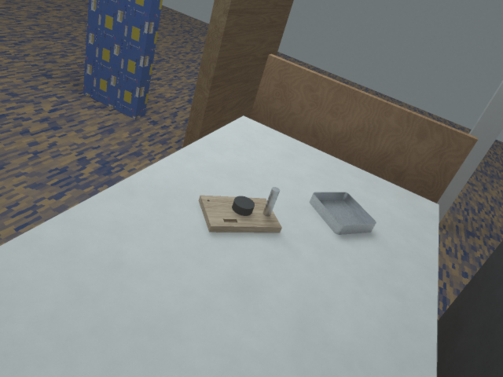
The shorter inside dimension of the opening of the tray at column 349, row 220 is 8.9 cm.
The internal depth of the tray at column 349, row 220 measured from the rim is 2.0 cm.
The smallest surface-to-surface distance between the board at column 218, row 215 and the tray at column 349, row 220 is 10.4 cm.
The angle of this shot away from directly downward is 59 deg.
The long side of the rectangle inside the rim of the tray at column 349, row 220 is 9.9 cm.
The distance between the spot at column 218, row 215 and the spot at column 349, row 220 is 27.4 cm.
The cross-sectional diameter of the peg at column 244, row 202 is 3.6 cm.
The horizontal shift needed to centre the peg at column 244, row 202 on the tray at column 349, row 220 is 21.2 cm.
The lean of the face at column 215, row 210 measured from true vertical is 90 deg.
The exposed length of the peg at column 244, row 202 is 1.5 cm.
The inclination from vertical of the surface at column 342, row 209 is 90 deg.
